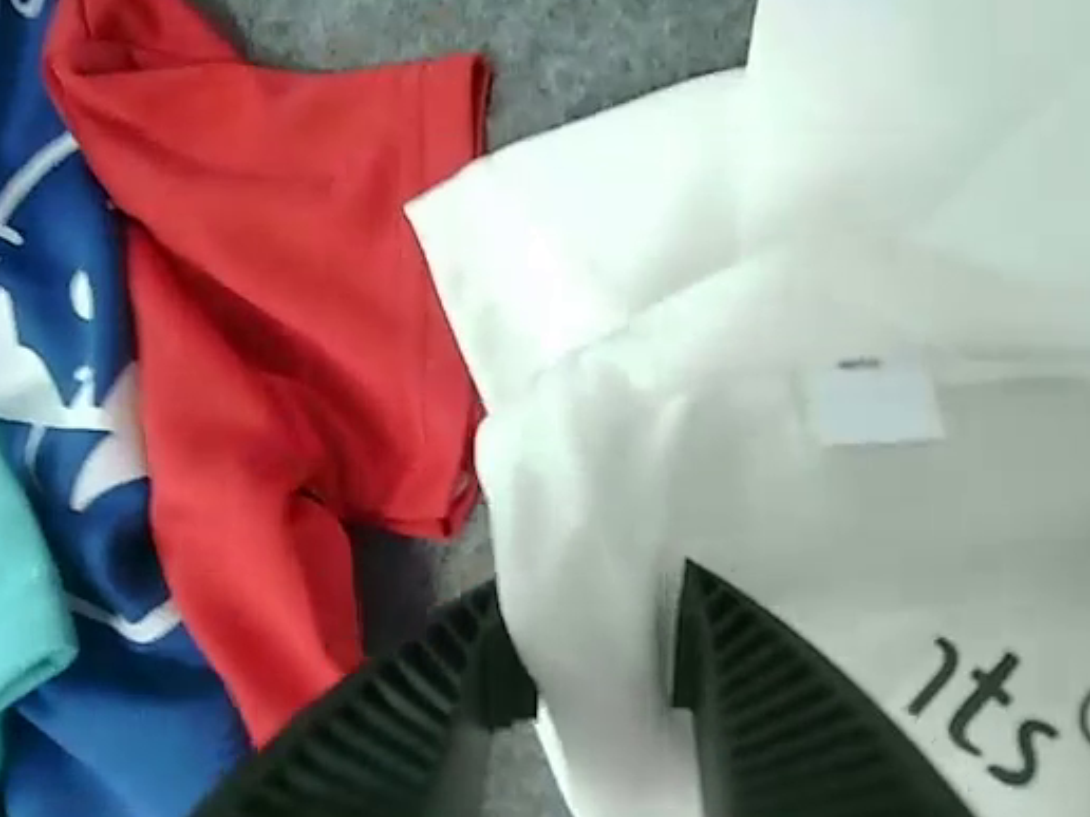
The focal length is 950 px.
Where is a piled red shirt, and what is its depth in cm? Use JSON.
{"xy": [311, 406], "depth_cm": 20.1}
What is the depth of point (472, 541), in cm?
20.4
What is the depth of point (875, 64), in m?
0.162
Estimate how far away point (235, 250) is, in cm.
20.3
